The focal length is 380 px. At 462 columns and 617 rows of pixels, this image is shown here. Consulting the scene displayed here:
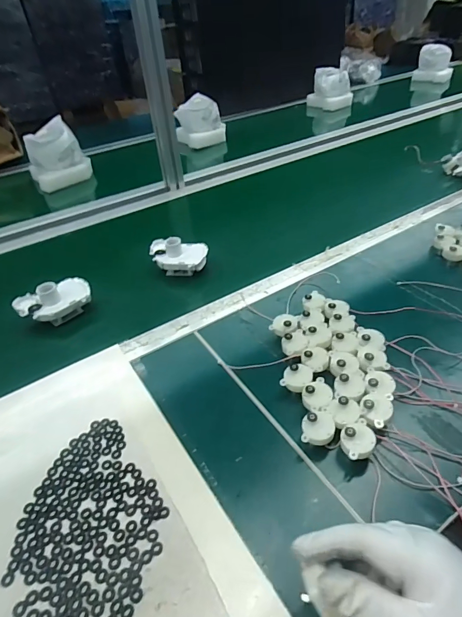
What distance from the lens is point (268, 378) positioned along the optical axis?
1.505 feet

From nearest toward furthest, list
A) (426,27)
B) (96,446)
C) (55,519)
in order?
(55,519), (96,446), (426,27)

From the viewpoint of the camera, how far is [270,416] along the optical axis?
0.421 meters

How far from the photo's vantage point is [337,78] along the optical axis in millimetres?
1348

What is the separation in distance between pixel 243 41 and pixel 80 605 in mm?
1509

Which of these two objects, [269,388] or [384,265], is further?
[384,265]

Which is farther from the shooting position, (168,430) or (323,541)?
(168,430)

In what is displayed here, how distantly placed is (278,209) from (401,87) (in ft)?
4.112

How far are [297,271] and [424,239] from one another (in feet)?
0.823

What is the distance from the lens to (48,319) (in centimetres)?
54.4

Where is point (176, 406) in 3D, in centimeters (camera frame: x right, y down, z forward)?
(-6.3, 11.4, 43.7)

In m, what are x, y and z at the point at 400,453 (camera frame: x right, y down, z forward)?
(0.169, 0.144, 0.373)

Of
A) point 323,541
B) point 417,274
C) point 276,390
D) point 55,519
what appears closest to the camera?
point 323,541

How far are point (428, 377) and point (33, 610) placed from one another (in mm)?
440

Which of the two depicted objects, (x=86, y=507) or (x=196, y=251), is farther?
(x=196, y=251)

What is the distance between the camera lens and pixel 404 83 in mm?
1684

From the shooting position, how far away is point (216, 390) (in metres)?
0.453

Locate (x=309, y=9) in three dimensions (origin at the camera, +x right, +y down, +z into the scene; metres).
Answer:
(0.284, -1.079, 1.358)

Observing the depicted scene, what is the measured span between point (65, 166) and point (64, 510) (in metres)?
0.903

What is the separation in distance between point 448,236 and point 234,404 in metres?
0.466

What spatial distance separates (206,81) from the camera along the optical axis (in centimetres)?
131.8

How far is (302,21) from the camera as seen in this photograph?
1.362 meters

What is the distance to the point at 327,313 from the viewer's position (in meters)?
0.503
